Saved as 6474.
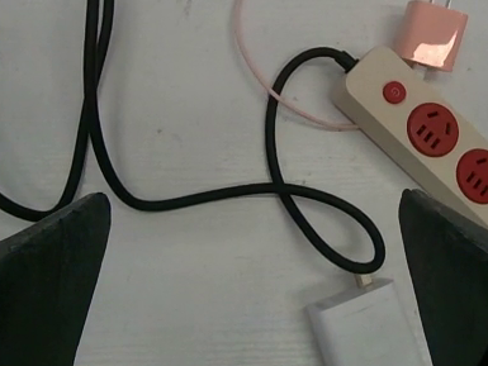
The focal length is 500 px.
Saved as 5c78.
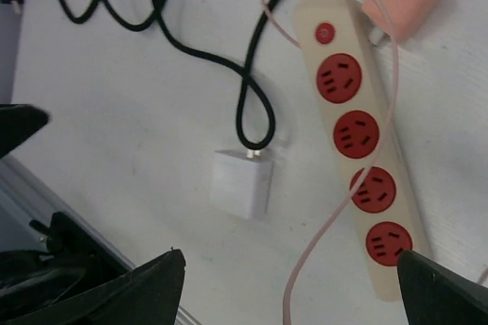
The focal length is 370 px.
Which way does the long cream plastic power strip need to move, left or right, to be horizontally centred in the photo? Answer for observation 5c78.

Left

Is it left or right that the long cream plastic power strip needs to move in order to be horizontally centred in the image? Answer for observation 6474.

Left

